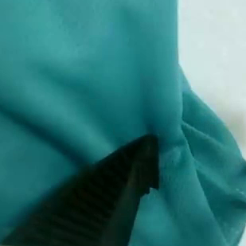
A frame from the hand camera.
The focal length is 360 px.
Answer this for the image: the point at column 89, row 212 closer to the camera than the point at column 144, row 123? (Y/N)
Y
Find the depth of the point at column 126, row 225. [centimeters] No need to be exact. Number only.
11
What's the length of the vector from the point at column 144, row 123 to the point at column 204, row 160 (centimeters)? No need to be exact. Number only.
3
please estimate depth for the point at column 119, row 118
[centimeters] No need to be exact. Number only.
13
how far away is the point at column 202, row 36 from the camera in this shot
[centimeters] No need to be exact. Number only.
14
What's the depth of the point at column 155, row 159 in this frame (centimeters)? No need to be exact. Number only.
13
